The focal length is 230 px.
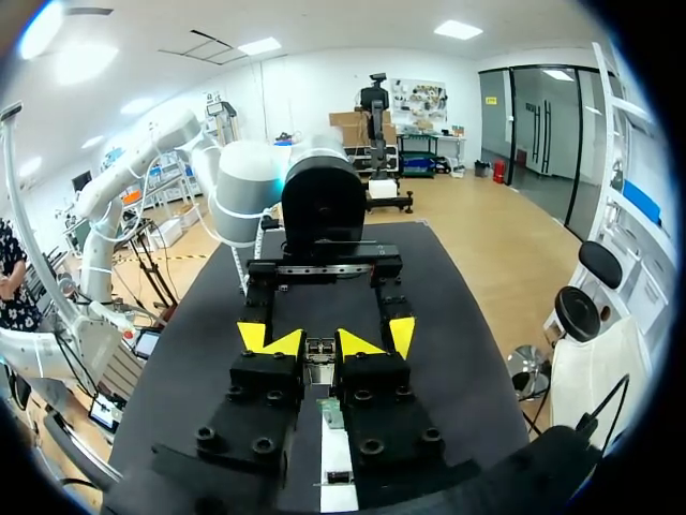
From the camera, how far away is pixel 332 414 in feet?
0.580

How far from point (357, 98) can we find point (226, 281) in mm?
3599

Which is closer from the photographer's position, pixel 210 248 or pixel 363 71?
pixel 210 248

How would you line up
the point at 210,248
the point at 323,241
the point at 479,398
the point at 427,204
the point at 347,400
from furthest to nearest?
the point at 427,204 > the point at 210,248 > the point at 479,398 > the point at 323,241 > the point at 347,400

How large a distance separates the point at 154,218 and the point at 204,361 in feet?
14.151

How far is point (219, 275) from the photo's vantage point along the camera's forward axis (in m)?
0.557

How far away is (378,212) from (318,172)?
7.801 feet

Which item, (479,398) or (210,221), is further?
(210,221)

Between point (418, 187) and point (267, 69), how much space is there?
302.1 centimetres

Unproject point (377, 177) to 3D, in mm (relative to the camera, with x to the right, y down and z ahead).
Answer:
(532, -788, 2330)

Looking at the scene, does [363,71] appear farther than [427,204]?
Yes

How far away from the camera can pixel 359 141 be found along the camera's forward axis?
3.015 meters

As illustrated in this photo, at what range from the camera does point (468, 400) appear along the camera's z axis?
0.228 meters

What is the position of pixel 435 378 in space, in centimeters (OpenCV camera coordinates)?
(16.3, 19.5, 27.6)

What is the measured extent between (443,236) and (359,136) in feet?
6.421

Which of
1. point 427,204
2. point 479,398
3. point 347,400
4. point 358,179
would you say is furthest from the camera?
point 427,204

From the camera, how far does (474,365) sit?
0.902 feet

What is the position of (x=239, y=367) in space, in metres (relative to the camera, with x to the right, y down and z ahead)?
(-0.036, 0.048, 0.078)

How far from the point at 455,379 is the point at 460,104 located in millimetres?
4655

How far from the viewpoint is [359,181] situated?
0.167 metres

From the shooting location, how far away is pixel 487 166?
10.758 feet

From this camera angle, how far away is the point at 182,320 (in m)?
0.426

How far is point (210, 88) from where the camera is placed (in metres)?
2.731
